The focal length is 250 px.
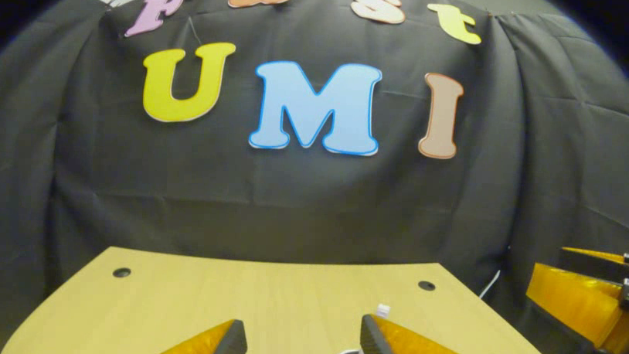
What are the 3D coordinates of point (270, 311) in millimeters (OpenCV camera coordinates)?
(-96, 331, 463)

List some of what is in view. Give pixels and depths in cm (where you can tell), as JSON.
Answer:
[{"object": "wooden desktop", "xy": [155, 307], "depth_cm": 39.0}, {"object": "toothbrush", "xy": [382, 309]}]

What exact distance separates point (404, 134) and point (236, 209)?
0.543 m

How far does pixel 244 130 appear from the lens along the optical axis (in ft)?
2.117

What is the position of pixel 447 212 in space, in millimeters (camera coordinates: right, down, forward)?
(452, 116, 749)

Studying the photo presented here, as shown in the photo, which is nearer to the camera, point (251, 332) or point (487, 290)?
point (251, 332)

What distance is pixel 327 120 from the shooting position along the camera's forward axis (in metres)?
0.667

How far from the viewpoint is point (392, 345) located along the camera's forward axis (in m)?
0.083

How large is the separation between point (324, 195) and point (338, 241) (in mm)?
168

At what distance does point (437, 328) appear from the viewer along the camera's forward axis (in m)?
0.416

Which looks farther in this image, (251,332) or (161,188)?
(161,188)

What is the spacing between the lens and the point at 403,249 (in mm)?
756

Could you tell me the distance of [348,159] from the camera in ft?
2.273

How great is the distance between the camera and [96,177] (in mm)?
579

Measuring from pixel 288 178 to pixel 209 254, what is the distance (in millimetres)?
360

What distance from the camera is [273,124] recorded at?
0.641 m

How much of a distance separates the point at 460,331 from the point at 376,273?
0.345 m
